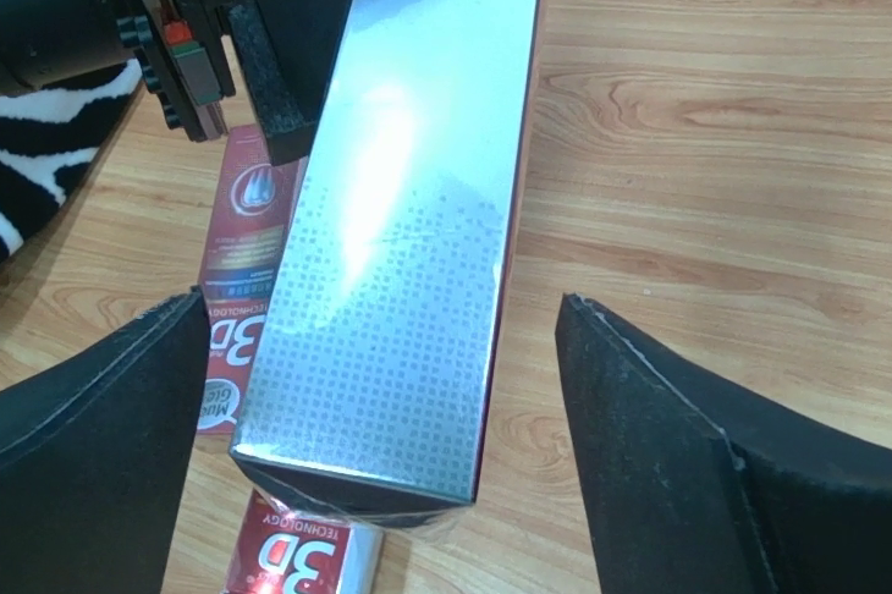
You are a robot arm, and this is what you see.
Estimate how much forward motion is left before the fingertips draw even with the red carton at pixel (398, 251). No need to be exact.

1 centimeter.

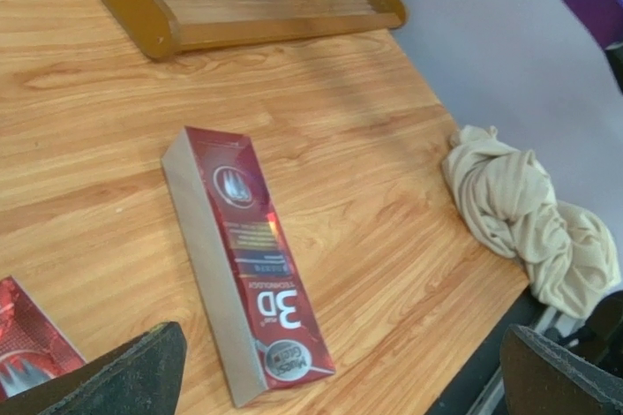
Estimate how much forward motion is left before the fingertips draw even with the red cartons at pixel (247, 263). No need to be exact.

16 centimeters.

